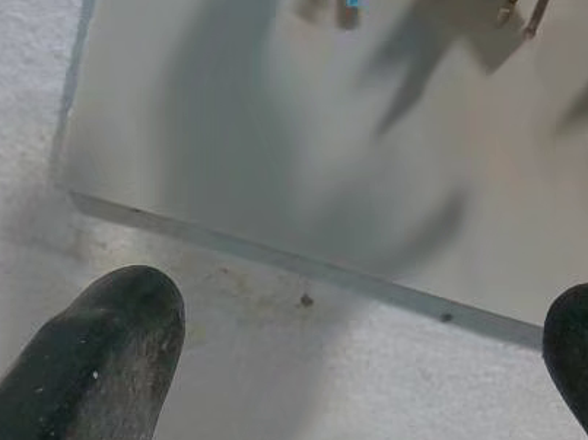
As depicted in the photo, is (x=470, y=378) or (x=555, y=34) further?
(x=470, y=378)

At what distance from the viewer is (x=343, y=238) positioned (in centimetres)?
20.9

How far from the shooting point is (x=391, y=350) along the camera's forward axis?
233mm

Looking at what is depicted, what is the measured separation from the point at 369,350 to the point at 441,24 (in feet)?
0.407

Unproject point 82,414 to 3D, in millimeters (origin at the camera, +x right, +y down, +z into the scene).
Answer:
(-23, 21, 64)

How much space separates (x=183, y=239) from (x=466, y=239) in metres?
0.100

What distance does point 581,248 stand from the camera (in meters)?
0.211

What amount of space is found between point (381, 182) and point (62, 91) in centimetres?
10.5

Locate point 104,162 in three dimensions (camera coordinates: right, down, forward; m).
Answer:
(-0.061, -0.018, 0.196)

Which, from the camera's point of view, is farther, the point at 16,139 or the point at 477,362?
the point at 477,362

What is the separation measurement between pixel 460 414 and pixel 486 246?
84 mm

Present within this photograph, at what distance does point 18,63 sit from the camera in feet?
0.605

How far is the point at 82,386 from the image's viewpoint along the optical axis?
0.066 metres

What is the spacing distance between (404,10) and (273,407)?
0.527ft

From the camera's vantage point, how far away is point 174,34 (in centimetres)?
17.9

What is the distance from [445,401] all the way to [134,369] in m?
0.195

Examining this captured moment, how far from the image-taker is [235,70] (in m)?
0.183

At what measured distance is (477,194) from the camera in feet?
0.661

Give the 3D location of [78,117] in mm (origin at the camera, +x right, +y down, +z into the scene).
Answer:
(-67, -32, 190)

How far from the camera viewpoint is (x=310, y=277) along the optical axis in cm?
21.8

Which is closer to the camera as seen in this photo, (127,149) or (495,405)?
(127,149)
